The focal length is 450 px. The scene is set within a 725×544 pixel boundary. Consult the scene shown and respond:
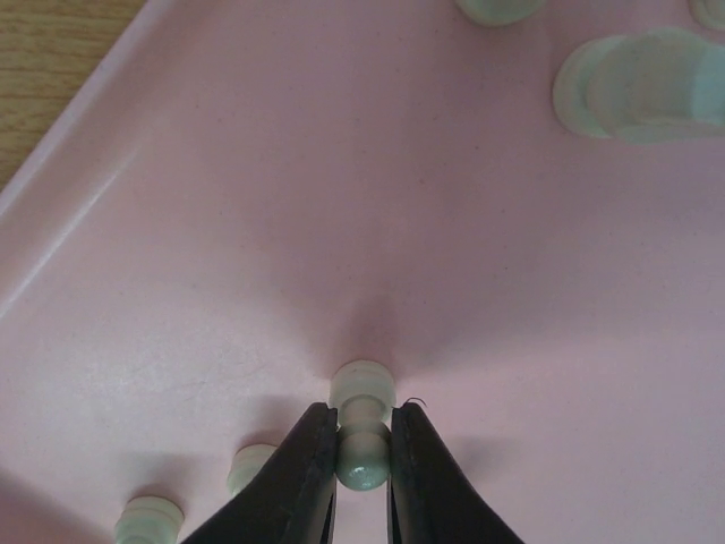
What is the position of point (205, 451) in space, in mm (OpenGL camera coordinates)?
(-41, -46, -113)

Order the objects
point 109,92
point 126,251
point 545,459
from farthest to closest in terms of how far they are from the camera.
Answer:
point 545,459 > point 126,251 > point 109,92

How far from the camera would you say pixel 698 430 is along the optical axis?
0.115m

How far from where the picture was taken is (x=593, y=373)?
10.7 centimetres

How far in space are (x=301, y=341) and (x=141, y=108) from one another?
5.7cm

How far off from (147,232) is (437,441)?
70 millimetres

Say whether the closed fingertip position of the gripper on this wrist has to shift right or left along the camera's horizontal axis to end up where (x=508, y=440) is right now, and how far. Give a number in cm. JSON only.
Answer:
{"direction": "right", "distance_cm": 3.6}

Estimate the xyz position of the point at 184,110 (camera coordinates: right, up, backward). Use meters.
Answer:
(-0.034, 0.030, -0.084)

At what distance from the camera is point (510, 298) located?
9.9cm

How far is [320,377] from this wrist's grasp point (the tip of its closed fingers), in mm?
18

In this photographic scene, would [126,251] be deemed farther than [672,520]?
No

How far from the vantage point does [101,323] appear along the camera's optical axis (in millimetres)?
100

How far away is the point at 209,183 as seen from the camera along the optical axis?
8.9cm

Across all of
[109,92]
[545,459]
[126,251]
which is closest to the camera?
[109,92]

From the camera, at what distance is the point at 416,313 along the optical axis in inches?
3.95

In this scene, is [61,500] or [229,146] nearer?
[229,146]

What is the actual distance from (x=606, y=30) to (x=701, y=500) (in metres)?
0.128

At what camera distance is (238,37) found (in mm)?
79

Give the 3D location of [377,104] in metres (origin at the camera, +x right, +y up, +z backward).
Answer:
(0.003, 0.032, -0.084)

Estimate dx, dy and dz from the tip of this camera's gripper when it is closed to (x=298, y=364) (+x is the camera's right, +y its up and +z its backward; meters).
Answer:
(-0.016, 0.012, -0.009)

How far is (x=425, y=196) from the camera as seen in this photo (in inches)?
3.57

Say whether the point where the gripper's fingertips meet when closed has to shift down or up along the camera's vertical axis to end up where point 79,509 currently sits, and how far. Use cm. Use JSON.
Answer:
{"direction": "down", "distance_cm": 3.1}

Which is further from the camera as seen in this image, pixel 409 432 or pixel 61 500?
pixel 61 500

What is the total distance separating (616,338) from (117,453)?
0.418 ft

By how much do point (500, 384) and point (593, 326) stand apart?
1.00 inches

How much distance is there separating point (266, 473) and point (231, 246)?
48 mm

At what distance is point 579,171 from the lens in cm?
8.9
